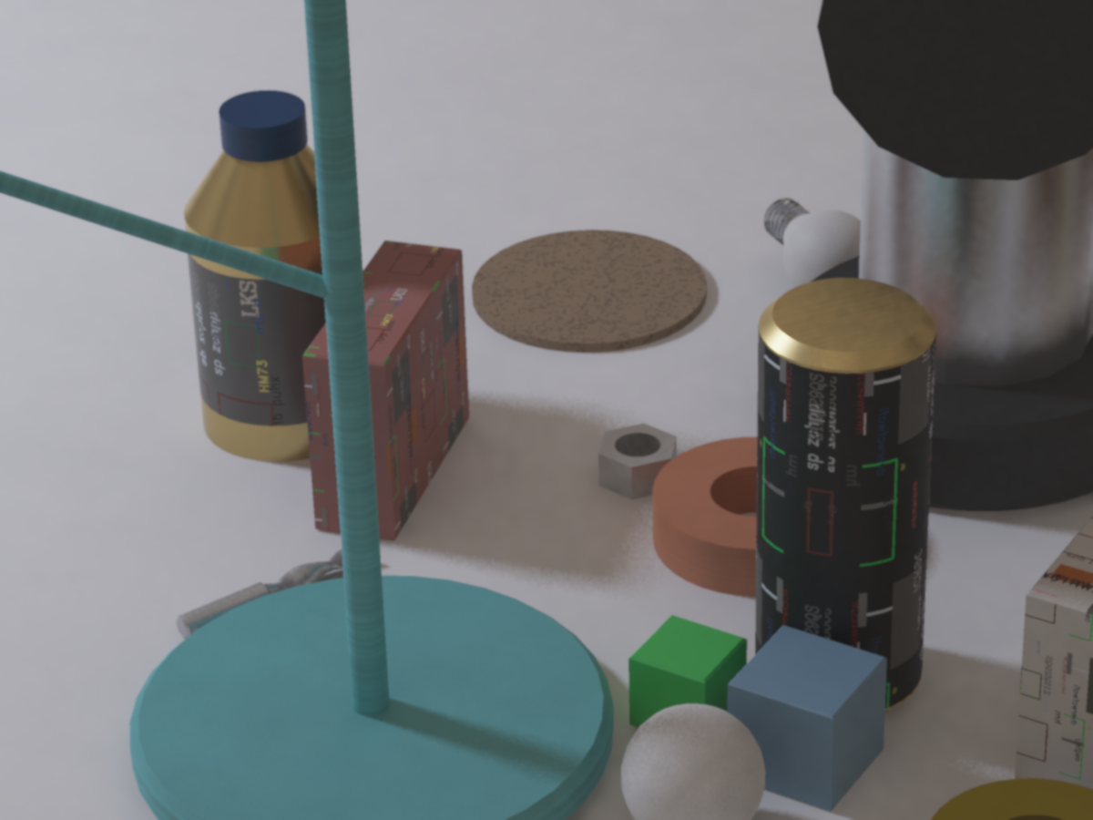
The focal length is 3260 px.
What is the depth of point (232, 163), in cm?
112.6
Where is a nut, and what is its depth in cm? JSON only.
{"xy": [634, 459], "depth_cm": 113.5}
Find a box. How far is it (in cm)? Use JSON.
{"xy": [400, 381], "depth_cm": 110.1}
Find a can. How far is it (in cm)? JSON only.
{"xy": [846, 470], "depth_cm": 97.2}
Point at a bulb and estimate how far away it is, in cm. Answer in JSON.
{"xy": [812, 238], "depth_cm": 123.3}
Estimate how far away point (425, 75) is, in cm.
143.9
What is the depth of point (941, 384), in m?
1.13
